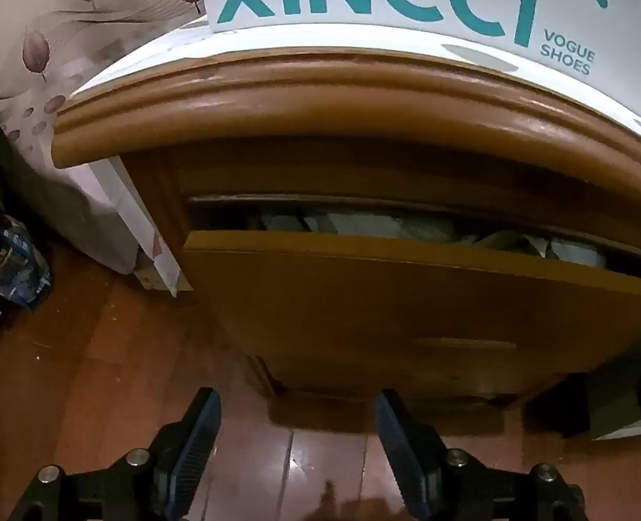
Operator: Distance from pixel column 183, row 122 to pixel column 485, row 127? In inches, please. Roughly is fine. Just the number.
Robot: 4
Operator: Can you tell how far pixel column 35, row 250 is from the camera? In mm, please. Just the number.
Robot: 601
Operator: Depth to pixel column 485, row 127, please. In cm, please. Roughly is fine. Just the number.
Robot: 9
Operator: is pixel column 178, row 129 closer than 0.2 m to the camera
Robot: Yep
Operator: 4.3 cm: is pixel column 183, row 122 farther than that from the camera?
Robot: Yep
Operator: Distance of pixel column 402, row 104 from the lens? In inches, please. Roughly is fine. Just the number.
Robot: 4
